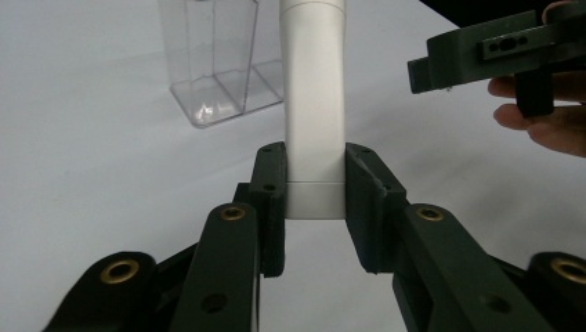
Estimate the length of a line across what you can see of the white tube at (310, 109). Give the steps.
Actual size ~ 1.8 cm
Opposite edges: (285, 109), (343, 109)
Apparent size = 343 - 285 = 58 px
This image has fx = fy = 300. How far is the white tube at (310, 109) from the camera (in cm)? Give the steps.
Distance from the camera = focal length * actual size / apparent size = 300 * 1.8 / 58 = 9.3 cm
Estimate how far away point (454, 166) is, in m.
0.281
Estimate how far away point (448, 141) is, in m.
0.302
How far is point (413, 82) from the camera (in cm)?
21.2
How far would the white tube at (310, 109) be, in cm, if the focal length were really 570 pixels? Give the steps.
Distance from the camera = focal length * actual size / apparent size = 570 * 1.8 / 58 = 17.7 cm
